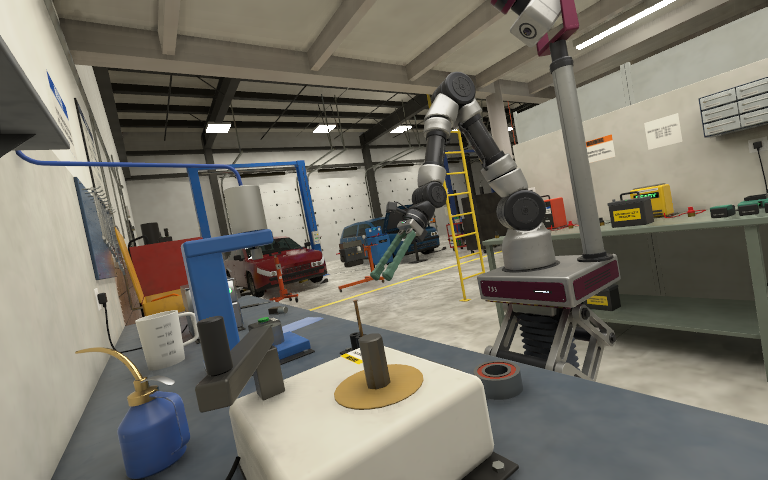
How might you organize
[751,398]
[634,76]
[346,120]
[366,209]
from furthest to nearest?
1. [366,209]
2. [346,120]
3. [634,76]
4. [751,398]

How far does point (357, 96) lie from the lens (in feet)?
45.44

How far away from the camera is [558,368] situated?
3.003 ft

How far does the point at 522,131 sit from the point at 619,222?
1540 mm

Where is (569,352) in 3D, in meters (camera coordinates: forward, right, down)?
(1.052, 0.562, 0.341)

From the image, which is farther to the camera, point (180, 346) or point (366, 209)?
point (366, 209)

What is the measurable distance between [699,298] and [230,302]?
121.79 inches

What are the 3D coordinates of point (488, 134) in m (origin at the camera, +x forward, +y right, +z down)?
(1.033, 0.311, -0.314)

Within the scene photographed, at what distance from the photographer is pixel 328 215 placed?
1704.5cm

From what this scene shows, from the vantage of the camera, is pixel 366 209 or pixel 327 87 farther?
pixel 366 209

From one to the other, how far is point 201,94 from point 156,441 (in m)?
12.71

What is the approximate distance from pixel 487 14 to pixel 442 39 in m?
0.55

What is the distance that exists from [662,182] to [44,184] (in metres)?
3.35

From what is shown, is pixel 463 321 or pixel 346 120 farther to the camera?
pixel 346 120

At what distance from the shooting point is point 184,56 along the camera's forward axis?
2702mm

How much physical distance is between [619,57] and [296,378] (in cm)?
632.3

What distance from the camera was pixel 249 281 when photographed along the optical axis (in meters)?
8.72

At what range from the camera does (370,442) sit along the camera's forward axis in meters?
0.32

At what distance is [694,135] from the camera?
92.78 inches

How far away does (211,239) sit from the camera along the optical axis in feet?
2.77

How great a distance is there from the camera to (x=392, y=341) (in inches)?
34.49

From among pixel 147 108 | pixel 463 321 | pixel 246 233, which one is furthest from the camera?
pixel 147 108

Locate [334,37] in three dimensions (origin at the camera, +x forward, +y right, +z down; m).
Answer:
(2.850, -0.407, -1.663)
